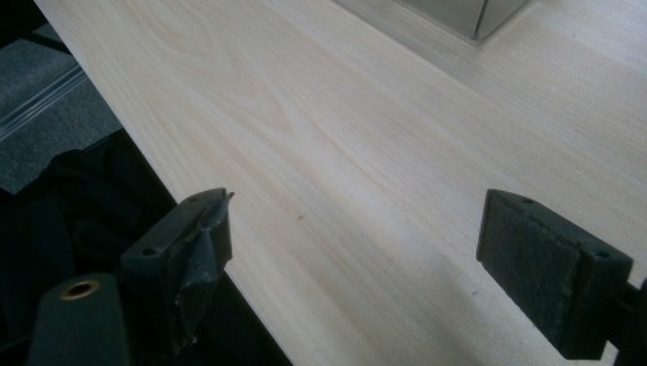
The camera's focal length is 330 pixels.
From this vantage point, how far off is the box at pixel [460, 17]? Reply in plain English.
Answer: The box at pixel [460, 17] appears at a camera distance of 154 millimetres.
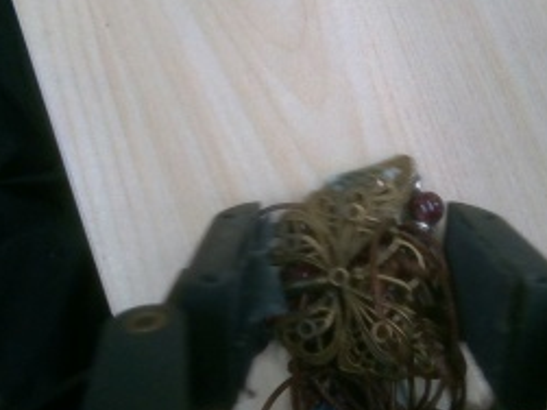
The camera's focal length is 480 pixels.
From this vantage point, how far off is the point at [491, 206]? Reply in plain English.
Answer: The point at [491, 206] appears at a camera distance of 109 millimetres.
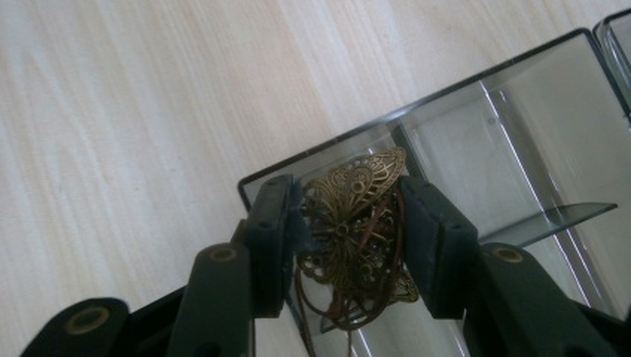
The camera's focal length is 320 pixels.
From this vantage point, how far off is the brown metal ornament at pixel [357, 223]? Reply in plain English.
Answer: The brown metal ornament at pixel [357, 223] appears at a camera distance of 98 millimetres.
